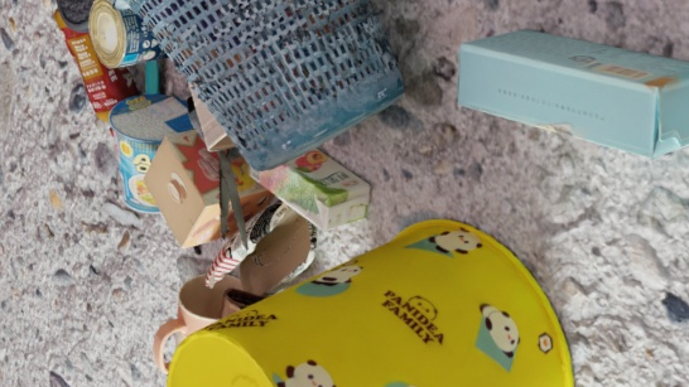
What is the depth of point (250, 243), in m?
1.139
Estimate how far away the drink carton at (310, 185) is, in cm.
110.4
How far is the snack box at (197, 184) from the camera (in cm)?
120.2
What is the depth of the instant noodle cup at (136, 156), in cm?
129.6
